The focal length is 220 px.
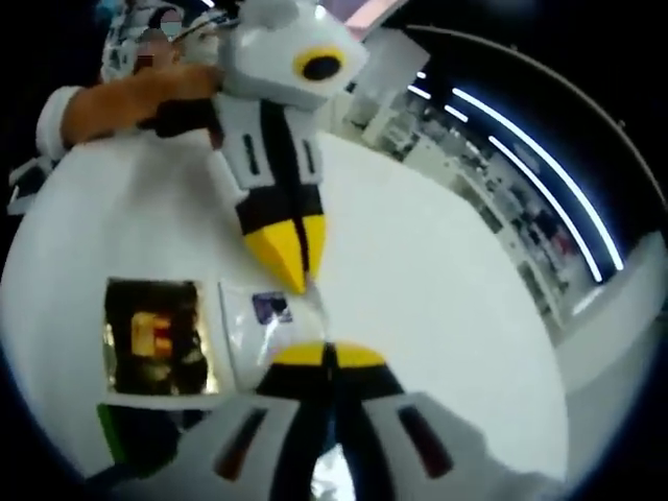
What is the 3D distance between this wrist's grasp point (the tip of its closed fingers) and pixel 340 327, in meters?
0.013

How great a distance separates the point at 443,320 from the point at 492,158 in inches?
201.02

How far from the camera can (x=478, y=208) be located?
2.340 meters

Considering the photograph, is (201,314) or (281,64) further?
(201,314)

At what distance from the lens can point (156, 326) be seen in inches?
3.12

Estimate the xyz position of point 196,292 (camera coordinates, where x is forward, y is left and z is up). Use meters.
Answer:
(0.105, 0.076, -0.026)

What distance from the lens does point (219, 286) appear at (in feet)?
0.382

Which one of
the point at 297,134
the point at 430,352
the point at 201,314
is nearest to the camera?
the point at 201,314

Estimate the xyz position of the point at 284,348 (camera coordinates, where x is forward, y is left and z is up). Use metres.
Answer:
(0.111, 0.026, -0.057)

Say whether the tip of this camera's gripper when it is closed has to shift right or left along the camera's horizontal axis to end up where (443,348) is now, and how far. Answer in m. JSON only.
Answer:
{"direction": "right", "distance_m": 0.093}

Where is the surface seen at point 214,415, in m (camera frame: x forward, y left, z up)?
(0.044, 0.036, -0.052)

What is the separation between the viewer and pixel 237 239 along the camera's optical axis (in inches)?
5.71

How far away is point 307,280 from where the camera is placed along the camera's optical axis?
0.136 metres

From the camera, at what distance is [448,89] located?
3364 mm

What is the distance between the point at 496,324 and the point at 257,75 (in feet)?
1.320

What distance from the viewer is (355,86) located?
3.363 metres

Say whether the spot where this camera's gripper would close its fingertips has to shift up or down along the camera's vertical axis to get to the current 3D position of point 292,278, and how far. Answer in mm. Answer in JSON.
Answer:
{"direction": "up", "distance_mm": 37}

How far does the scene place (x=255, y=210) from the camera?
4.29 inches

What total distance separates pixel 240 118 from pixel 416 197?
378mm

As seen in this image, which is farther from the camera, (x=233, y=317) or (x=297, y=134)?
(x=297, y=134)

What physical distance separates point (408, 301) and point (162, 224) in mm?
213

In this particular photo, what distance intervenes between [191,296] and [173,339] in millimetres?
28

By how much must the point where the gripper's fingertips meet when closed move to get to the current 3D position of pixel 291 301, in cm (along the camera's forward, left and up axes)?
(0.6, 3.6, 2.1)

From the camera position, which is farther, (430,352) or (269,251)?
(430,352)

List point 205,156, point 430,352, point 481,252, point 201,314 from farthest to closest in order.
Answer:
point 481,252 → point 205,156 → point 430,352 → point 201,314

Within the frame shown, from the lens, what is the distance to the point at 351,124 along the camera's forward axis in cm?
381.1
